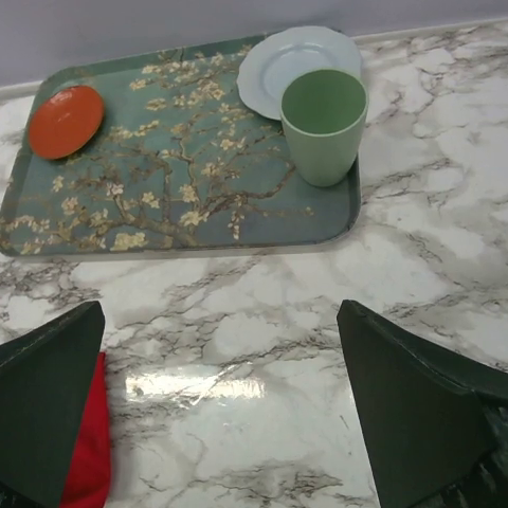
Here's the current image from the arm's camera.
How far are the pincers' tips from the red napkin at [88, 482] (cm)? Digits only.
Answer: 32.0
